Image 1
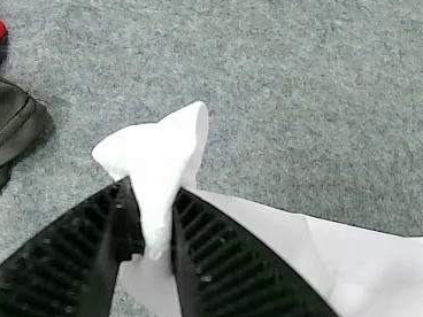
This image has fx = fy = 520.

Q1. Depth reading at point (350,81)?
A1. approximately 372 mm

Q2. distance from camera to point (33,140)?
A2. approximately 312 mm

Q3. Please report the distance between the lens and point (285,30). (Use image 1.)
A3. approximately 381 mm

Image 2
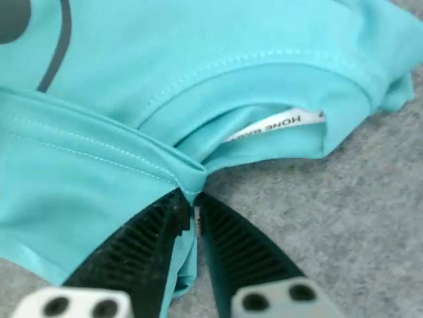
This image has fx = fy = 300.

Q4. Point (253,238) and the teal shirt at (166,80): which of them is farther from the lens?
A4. the teal shirt at (166,80)

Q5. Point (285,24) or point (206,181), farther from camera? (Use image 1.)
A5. point (285,24)

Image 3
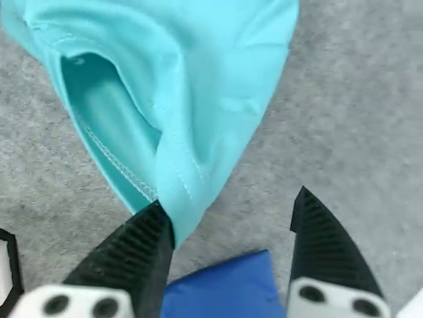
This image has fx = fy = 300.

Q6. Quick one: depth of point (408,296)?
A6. approximately 378 mm

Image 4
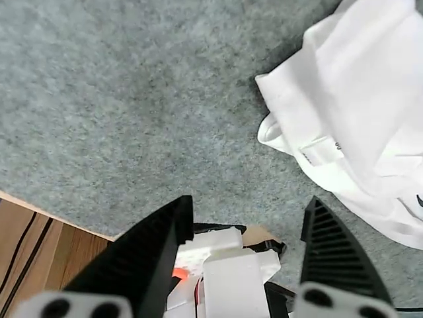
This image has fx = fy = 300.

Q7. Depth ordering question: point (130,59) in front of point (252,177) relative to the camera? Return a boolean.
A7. true

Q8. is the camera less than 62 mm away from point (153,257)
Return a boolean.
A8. false

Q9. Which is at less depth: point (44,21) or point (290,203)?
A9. point (44,21)

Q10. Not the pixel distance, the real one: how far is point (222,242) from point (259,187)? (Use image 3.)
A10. approximately 65 mm

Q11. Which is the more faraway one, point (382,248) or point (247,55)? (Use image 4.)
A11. point (382,248)

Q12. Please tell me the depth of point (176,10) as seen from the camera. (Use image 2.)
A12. approximately 129 mm

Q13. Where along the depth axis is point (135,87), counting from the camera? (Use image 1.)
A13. approximately 349 mm

